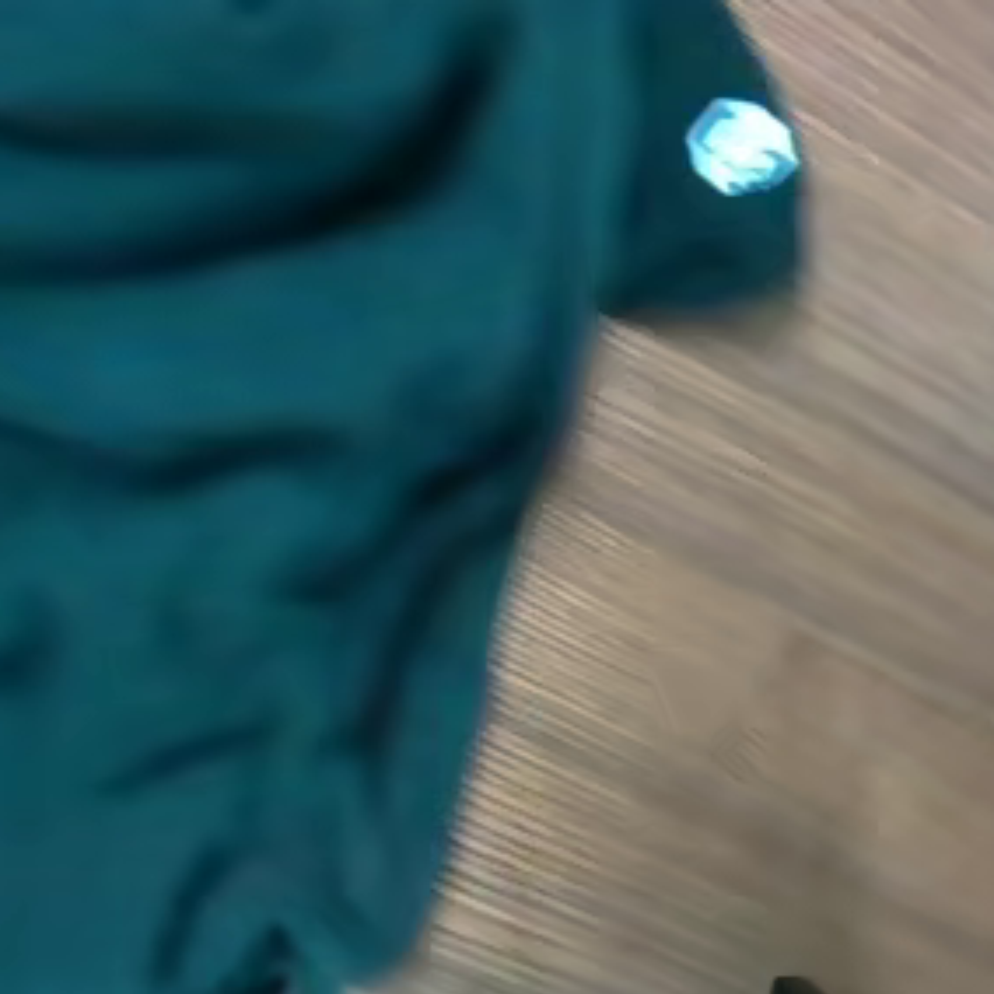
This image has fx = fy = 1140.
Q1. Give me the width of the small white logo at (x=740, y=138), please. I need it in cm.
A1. 2.3 centimeters

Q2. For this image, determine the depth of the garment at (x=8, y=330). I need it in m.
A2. 0.159 meters

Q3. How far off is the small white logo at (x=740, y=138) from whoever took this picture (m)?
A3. 0.239 meters

